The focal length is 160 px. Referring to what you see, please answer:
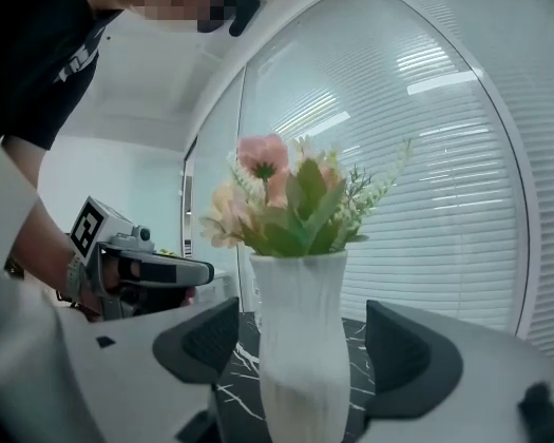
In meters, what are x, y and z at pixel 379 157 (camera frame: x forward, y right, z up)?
(0.377, 0.285, 0.183)

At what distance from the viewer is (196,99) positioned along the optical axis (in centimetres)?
252.0

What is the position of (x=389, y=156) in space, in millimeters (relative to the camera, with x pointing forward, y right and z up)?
(353, 304, 180)

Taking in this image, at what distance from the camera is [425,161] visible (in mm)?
282

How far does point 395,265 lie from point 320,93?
686 millimetres

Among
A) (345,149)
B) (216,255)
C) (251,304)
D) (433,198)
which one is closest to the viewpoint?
(433,198)

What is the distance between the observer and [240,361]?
0.361 meters

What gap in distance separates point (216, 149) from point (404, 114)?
133.6cm

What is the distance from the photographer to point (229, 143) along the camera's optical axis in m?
1.088

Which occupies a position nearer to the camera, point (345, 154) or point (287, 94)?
point (345, 154)

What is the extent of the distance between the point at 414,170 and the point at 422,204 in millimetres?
90

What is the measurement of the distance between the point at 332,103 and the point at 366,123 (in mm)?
178

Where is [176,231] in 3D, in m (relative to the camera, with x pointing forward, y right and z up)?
(2.474, -1.672, -0.163)

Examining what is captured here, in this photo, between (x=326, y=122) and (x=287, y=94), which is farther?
(x=287, y=94)

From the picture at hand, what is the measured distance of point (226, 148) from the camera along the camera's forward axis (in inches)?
44.29

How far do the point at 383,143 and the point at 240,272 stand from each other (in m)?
0.915

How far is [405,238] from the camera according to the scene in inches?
12.81

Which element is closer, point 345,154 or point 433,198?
point 433,198

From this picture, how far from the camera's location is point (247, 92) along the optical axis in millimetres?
971

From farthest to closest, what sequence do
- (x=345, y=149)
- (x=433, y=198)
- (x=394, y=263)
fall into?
(x=345, y=149)
(x=394, y=263)
(x=433, y=198)

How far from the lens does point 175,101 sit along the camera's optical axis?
2374mm

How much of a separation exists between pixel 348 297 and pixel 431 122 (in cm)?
56.0

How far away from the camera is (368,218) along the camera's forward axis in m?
0.404
